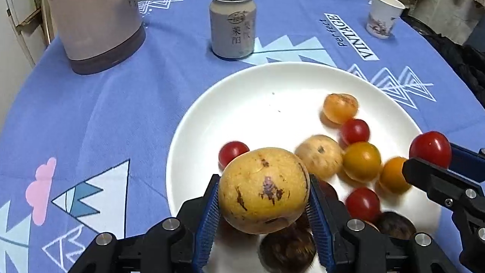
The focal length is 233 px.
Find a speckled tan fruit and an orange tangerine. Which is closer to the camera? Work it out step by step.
Speckled tan fruit: at (319, 156), depth ≈ 18.7 cm
Orange tangerine: at (340, 108), depth ≈ 22.7 cm
Comparison: 18.7 < 22.7
Closer to the camera: speckled tan fruit
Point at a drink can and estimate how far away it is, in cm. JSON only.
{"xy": [233, 24], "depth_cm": 28.2}
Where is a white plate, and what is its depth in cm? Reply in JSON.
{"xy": [203, 129], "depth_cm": 21.6}
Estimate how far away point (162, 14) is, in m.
0.41
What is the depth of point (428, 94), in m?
0.32
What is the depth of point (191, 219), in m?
0.08
